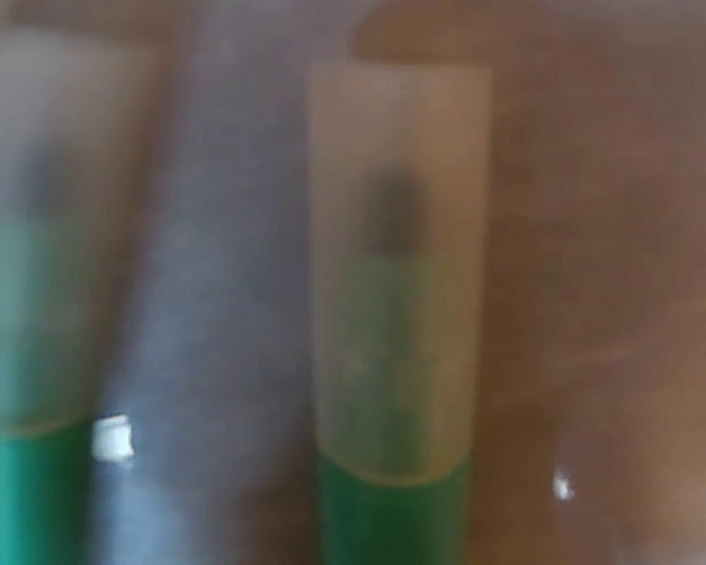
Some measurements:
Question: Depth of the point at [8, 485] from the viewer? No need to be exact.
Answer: 7 centimetres

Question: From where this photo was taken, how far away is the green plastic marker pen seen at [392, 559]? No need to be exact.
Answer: 7 centimetres

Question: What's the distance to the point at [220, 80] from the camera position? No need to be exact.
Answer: 7 centimetres

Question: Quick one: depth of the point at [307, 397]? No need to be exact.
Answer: 8 centimetres

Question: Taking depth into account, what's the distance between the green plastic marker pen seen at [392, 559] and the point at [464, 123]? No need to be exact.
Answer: 4 centimetres

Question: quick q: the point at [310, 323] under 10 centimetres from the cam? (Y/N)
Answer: Y

